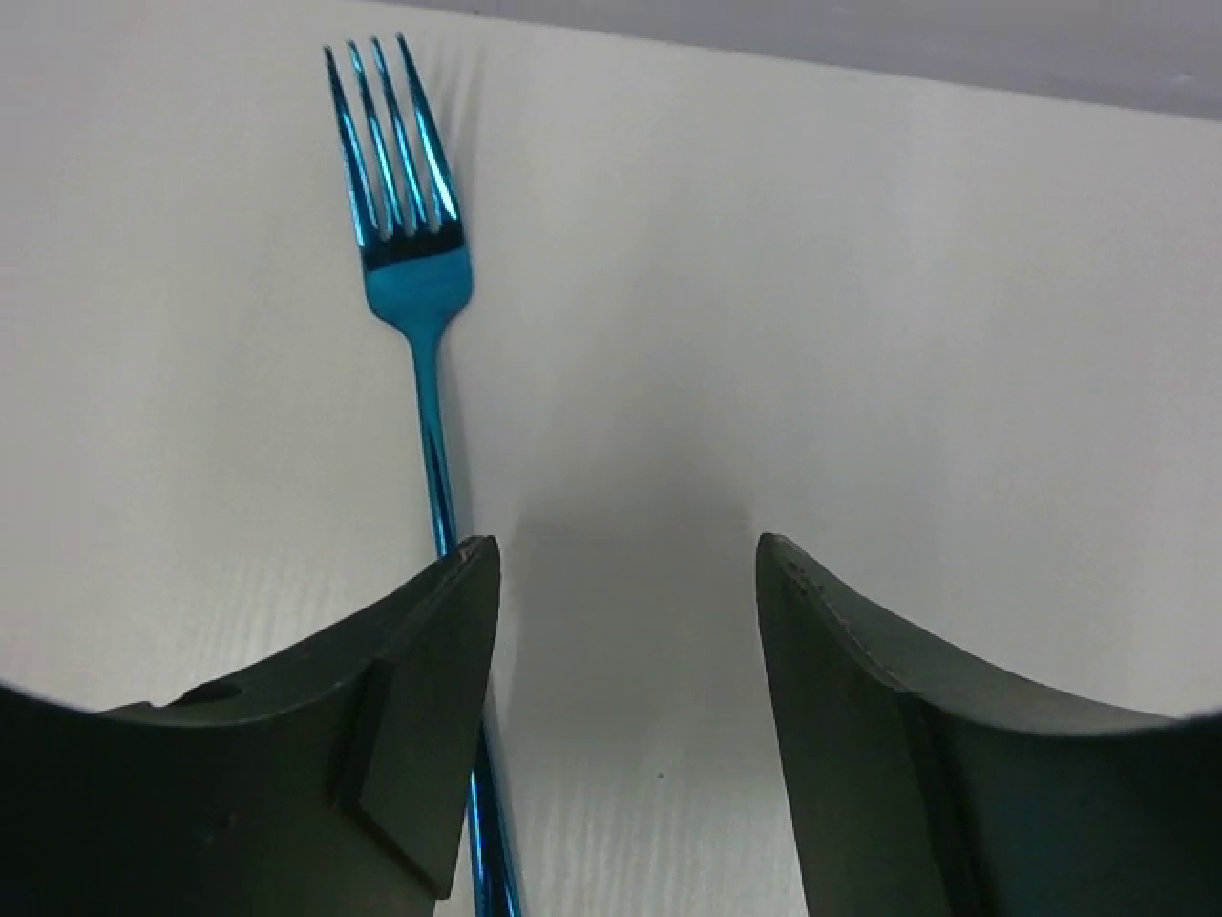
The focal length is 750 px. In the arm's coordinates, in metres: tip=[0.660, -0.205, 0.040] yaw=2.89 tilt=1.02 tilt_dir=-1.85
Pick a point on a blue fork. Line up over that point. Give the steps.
Blue fork: pixel (407, 285)
Going straight down, the gripper lands at: (624, 557)
Error right in the picture ≈ -0.048 m
Error up in the picture ≈ 0.060 m
Picture right, in the arm's axes = (cos(yaw), sin(yaw)) = (cos(2.89), sin(2.89)) = (-0.969, 0.249)
Picture up, in the arm's axes = (-sin(yaw), cos(yaw)) = (-0.249, -0.969)
Move = error right * picture right + error up * picture up = -0.048 * (-0.969, 0.249) + 0.060 * (-0.249, -0.969) = (0.032, -0.070) m
Goal = tip + move = (0.660, -0.205) + (0.032, -0.070) = (0.692, -0.275) m
Distance to move = sqrt(0.032^2 + (-0.070)^2) = 0.077 m
Lined up before moving (within 0.02 m)? 0.077 >= 0.02, so no
